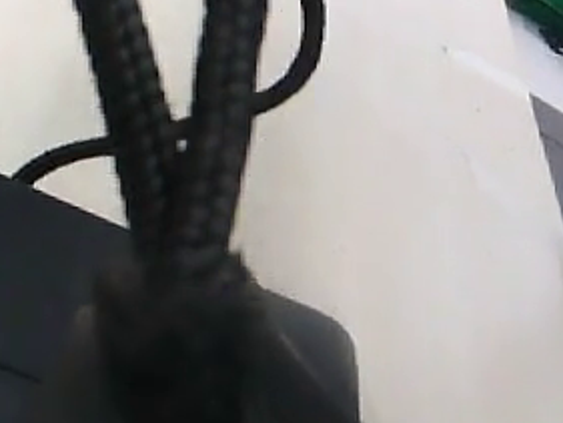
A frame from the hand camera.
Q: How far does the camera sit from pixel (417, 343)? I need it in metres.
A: 0.408m
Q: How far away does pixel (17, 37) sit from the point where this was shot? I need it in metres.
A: 0.393m
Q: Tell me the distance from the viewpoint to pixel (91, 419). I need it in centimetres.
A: 9.2cm
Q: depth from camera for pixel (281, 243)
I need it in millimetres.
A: 402mm
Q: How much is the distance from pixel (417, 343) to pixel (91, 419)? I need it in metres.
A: 0.326m
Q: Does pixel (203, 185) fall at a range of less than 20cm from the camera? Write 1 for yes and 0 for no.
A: 1
